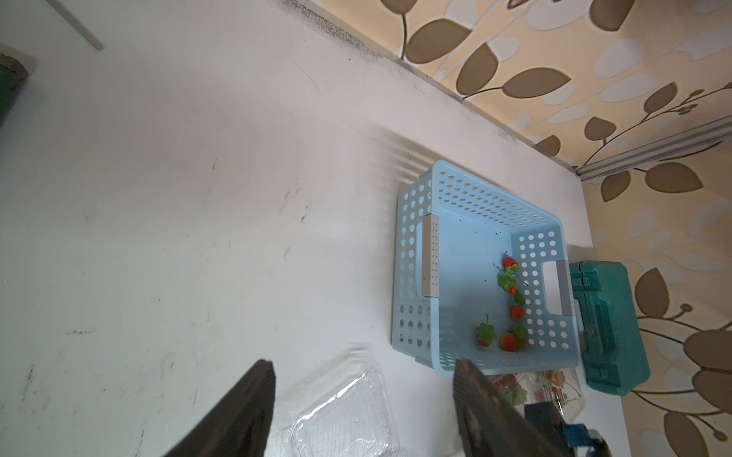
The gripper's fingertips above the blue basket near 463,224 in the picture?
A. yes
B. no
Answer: B
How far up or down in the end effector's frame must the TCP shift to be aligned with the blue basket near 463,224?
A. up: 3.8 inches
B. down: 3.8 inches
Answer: B
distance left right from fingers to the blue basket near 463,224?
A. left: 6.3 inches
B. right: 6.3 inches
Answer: B
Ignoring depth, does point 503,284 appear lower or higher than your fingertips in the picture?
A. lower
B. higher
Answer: B
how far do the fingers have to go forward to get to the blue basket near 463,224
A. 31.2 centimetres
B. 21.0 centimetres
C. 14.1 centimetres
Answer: A
